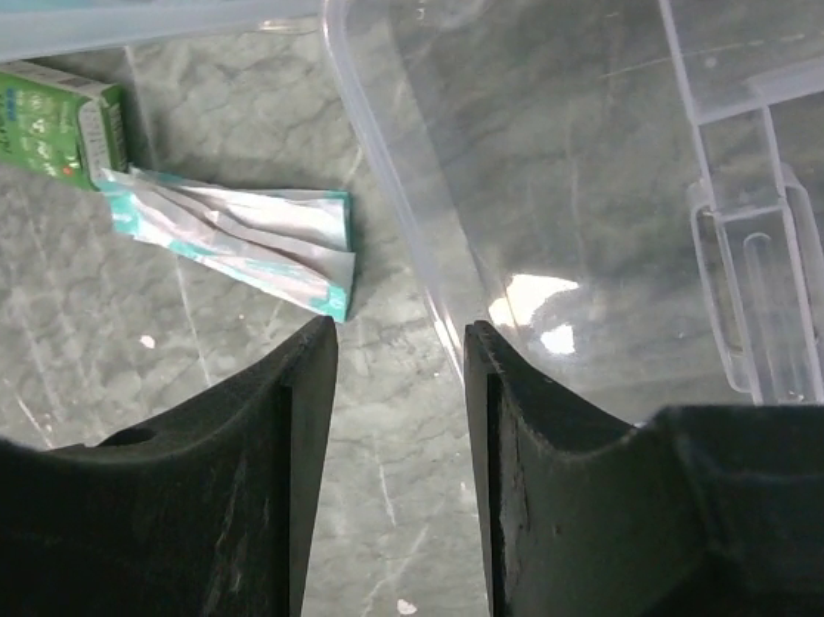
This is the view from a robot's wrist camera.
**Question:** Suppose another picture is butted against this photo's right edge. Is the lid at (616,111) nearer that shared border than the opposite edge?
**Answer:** yes

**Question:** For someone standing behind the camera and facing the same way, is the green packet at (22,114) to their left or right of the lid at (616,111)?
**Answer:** left

